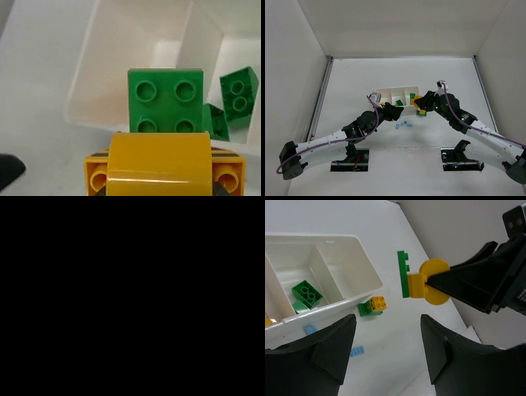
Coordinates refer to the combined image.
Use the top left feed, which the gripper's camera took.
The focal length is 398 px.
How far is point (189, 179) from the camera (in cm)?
11.8
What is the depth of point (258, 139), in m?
0.306
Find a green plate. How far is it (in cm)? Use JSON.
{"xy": [167, 100], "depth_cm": 16.4}
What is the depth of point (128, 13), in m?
0.419
